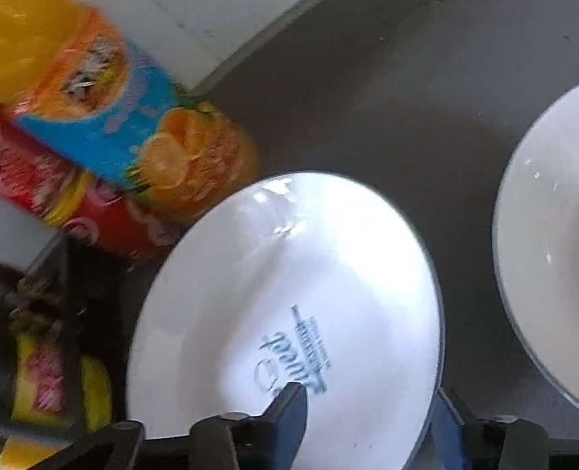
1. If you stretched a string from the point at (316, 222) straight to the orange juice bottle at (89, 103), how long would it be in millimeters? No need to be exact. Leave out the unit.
140
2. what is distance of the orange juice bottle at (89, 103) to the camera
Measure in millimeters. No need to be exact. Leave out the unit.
242
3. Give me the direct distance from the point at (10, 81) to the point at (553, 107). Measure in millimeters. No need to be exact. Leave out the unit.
265
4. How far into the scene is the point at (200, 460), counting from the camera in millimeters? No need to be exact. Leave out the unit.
78
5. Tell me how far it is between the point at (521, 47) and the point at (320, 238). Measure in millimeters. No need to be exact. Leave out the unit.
167
